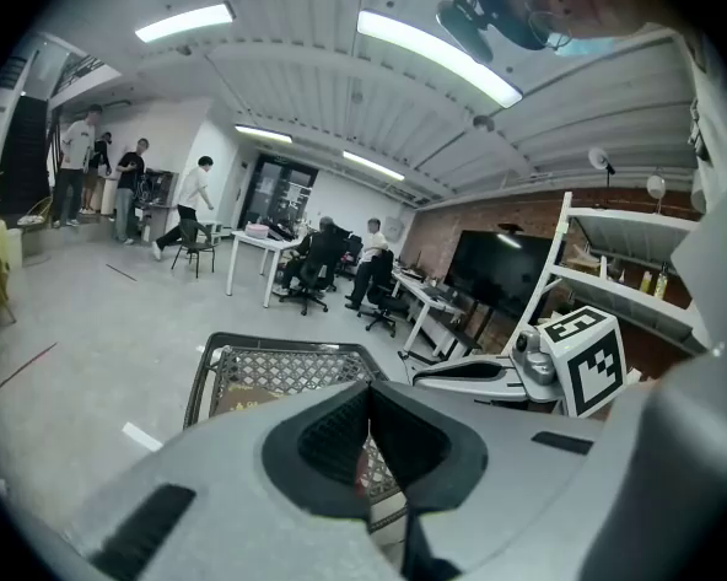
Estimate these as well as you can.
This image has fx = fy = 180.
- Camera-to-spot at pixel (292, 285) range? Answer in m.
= 2.71
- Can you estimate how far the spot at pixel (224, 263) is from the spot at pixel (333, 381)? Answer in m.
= 3.18
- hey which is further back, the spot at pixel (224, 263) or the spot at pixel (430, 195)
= spot at pixel (430, 195)
